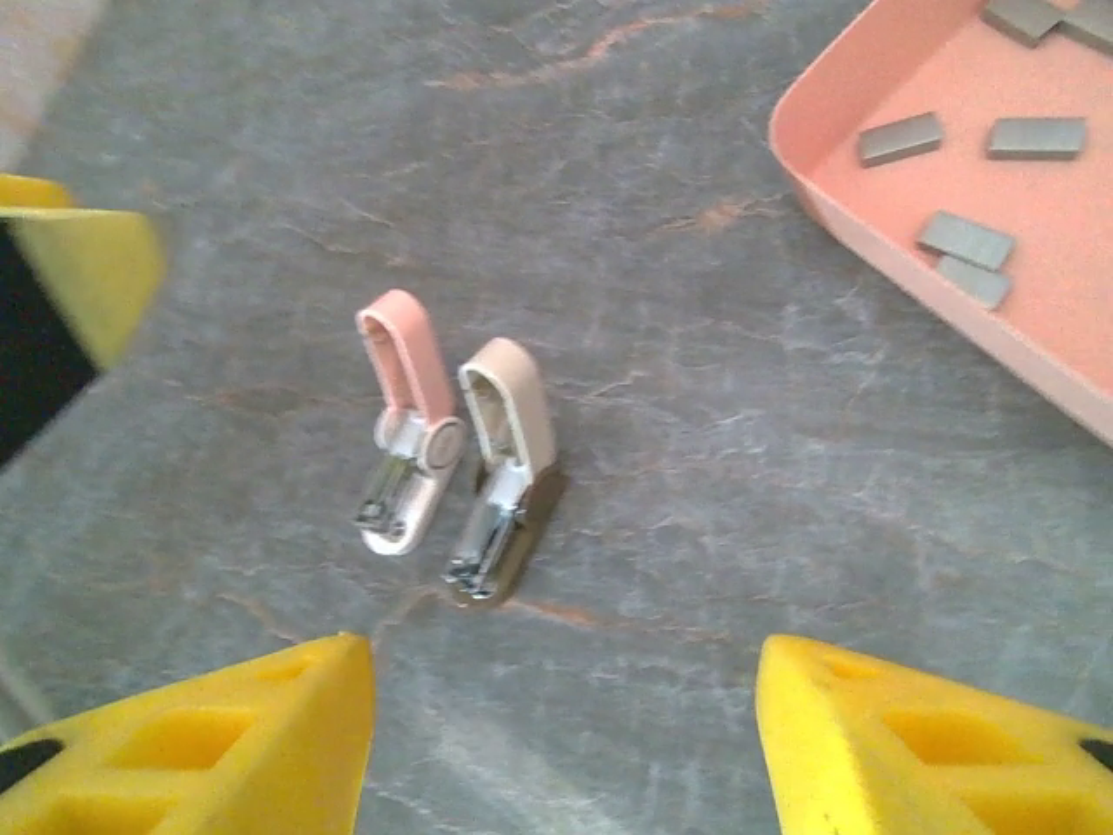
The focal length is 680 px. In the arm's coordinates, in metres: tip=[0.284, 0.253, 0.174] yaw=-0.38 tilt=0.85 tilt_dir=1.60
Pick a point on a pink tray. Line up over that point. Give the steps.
Pink tray: at (1061, 287)
Where the gripper would land: (756, 643)
Error right in the image ≈ 0.106 m
Error up in the image ≈ 0.109 m
Image right, in the arm's axes = (cos(yaw), sin(yaw)) = (cos(-0.38), sin(-0.38)) = (0.929, -0.371)
Image up, in the arm's axes = (-sin(yaw), cos(yaw)) = (0.371, 0.929)
Move = error right × image right + error up × image up = 0.106 × (0.929, -0.371) + 0.109 × (0.371, 0.929) = (0.139, 0.062) m
Target = tip + move = (0.284, 0.253) + (0.139, 0.062) = (0.423, 0.315) m
Length of the move = √(0.139² + 0.062²) = 0.152 m
Lined up before the move (within 0.02 m)? 0.152 ≥ 0.02, so no
